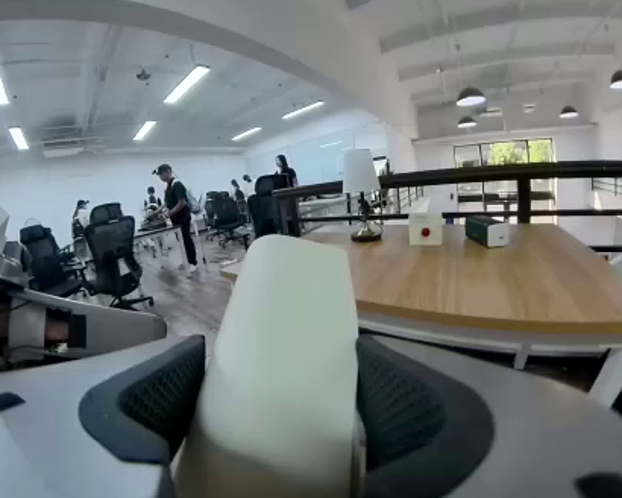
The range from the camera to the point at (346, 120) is 5.40 m.
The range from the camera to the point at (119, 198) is 4.69 m.
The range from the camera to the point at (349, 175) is 0.91 m.
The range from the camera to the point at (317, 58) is 1.94 m.
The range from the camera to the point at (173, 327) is 1.75 m.
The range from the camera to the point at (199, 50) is 2.76 m.
